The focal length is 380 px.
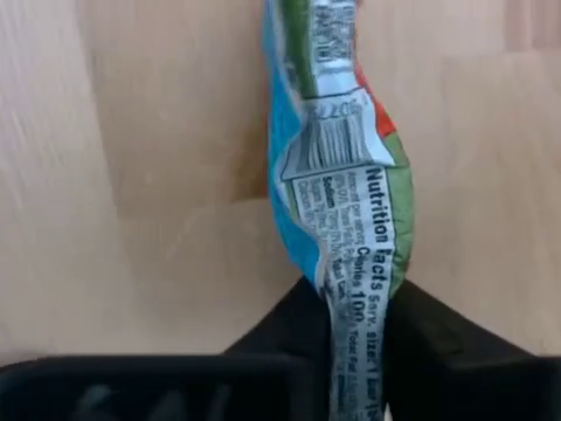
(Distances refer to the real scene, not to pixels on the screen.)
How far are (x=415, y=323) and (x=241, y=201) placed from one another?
0.180ft

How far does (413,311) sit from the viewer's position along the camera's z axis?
70 millimetres

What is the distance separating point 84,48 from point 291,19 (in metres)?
0.05

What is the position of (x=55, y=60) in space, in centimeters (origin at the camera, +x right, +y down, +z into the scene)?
(-5.4, -3.6, 9.5)

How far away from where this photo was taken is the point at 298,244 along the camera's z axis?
80mm

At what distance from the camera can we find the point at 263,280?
0.11 m

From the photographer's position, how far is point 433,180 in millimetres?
103

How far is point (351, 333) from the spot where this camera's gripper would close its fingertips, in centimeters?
3.4

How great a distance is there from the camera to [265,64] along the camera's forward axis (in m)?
0.10

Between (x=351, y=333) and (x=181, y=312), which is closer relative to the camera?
(x=351, y=333)

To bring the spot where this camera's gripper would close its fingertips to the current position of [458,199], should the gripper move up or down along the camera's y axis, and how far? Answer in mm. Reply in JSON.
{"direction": "up", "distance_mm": 22}

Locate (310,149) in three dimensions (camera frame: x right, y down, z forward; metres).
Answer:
(0.006, -0.012, 0.076)

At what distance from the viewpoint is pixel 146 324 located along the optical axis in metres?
0.11

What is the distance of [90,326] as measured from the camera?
0.348 feet

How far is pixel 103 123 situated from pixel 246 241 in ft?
0.15

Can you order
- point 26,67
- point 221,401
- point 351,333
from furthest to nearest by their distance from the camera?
1. point 26,67
2. point 351,333
3. point 221,401

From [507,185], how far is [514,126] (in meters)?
0.02

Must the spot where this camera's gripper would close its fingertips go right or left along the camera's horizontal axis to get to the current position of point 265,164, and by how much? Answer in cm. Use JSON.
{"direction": "left", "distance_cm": 2.3}

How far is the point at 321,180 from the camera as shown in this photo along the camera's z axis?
7.6cm

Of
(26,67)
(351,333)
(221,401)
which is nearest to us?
(221,401)

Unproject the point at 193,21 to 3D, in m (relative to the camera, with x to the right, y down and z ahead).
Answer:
(-0.021, -0.046, 0.095)

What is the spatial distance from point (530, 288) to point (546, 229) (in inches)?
0.73

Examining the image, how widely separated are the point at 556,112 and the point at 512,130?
0.046ft

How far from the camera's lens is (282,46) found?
0.08 metres

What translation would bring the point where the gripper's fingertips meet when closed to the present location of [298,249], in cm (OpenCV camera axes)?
(-1.5, -1.1, -2.7)

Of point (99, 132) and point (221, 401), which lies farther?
point (99, 132)
